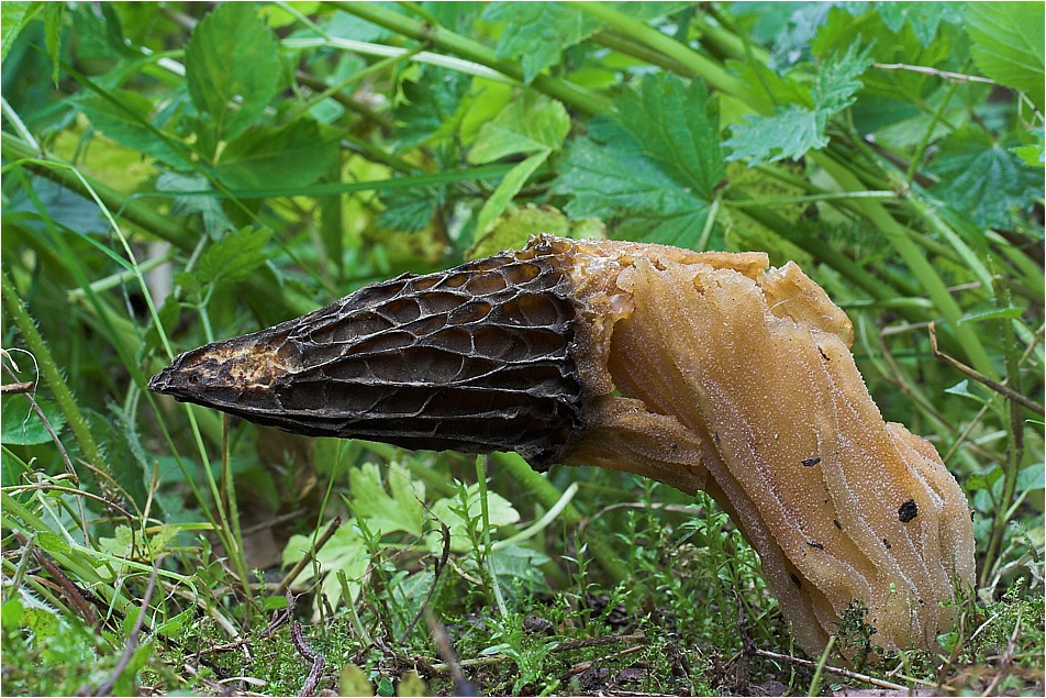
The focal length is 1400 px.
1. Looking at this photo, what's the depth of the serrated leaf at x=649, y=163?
12.5in.
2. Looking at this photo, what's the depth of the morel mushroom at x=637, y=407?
9.2in.
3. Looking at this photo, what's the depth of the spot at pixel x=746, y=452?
9.3in.
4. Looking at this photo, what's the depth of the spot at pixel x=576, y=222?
12.6in.
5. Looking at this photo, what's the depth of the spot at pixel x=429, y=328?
9.0in.
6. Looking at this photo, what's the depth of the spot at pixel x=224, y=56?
12.5in.
